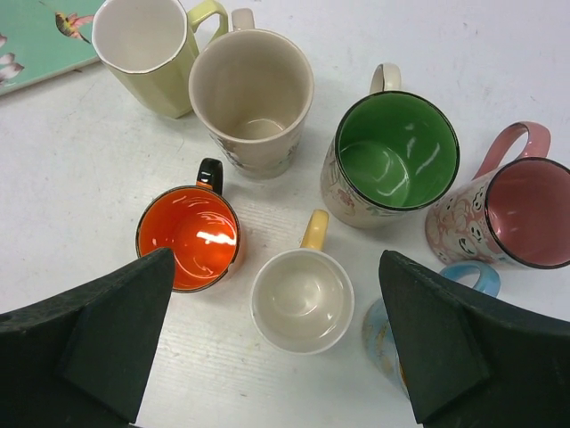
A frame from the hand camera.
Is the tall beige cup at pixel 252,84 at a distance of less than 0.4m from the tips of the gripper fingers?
Yep.
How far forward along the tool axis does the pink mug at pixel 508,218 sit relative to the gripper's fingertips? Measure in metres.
That'd be 0.136m.
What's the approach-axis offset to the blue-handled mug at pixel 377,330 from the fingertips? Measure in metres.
0.041m more.
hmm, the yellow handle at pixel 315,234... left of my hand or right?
The answer is right.
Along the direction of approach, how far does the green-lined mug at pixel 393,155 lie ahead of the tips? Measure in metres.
About 0.209m.
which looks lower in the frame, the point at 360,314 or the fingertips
In the frame, the point at 360,314 appears lower than the fingertips.
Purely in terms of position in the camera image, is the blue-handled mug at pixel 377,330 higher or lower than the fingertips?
In the camera image, the blue-handled mug at pixel 377,330 appears lower than the fingertips.
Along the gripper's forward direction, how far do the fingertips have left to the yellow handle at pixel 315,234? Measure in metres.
0.089m or so.
